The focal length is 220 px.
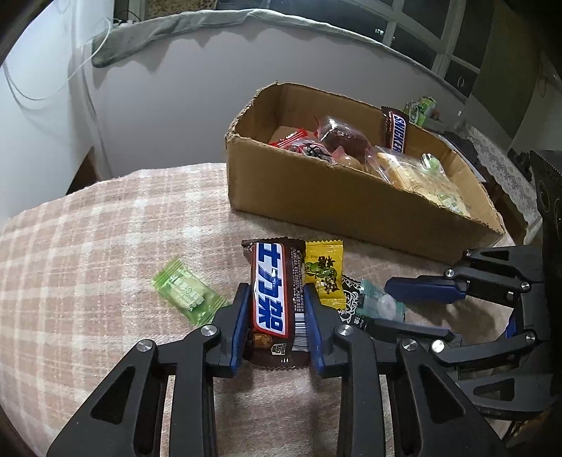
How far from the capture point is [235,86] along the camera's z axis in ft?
1.54

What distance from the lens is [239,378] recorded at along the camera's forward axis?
0.10 m

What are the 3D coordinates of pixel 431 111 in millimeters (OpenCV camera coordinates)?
(622, -492, 600)

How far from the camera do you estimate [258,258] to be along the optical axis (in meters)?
0.12

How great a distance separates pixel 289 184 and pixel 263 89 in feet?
0.42

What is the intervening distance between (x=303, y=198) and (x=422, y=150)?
0.23 m

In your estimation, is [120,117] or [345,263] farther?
[120,117]

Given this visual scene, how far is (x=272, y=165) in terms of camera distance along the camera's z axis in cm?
12.1

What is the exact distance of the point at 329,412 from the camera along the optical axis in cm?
8.9

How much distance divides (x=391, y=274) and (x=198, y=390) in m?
0.15

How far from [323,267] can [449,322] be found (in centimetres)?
12.9

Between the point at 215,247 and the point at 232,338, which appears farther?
the point at 215,247

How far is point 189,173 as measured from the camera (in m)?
0.19

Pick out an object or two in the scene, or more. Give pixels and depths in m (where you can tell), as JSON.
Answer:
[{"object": "box", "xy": [334, 200], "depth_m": 0.133}, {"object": "green candy", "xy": [186, 292], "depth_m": 0.118}, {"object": "yellow candy", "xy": [323, 271], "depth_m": 0.135}, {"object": "plaid cloth", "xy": [88, 246]}]

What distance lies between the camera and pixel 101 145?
44.0 cm

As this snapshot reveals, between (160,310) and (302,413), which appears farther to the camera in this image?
(160,310)

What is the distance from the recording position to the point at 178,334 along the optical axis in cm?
10.7

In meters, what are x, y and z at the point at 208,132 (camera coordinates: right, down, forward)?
(-0.197, -0.294, 0.557)
